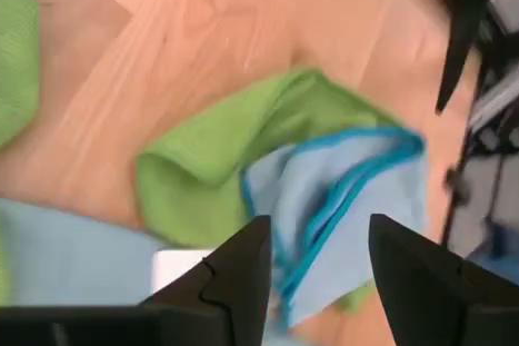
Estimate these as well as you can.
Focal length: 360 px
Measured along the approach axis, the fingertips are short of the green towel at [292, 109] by 186 mm.
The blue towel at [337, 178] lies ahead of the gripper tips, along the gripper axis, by 145 mm.
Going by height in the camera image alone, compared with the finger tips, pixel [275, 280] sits lower.
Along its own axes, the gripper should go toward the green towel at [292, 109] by 8 mm left and 4 mm up.
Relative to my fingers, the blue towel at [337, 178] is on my right.
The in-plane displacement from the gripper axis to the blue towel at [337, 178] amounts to 24 mm right and 38 mm down.
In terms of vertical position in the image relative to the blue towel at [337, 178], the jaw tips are further down.
